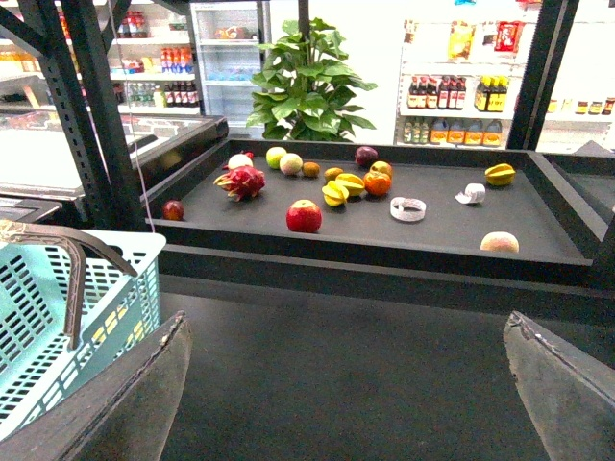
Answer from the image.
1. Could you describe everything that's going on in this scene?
A dark display counter holds scattered fruit, including a dragon fruit, a red apple and some yellow star fruit, along with a white ring-shaped item. A pale green perforated basket with a brown handle sits at the left, and two grey gripper fingers reach in from the bottom corners. Behind the counter are a large leafy plant and shelves stocked with bottles and packaged goods.
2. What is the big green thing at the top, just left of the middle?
It is a large leafy plant.
3. Relative to the camera, is the spot at pixel (459, 220) nearer than the spot at pixel (195, 164)? (Y/N)
Y.
4. distance camera the basket at (116, 318)
Tell me briefly.
The depth of the basket at (116, 318) is 516 millimetres.
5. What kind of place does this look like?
It looks like a grocery store or supermarket.
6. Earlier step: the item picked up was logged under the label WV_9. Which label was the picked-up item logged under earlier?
It was logged under the label WV_9.
7. am i right that the spot at pixel (127, 301) is further from camera than the spot at pixel (357, 326)
(Y/N)
N.
8. distance camera the spot at pixel (111, 229)
Answer in a sentence.
The range from the camera to the spot at pixel (111, 229) is 921 millimetres.
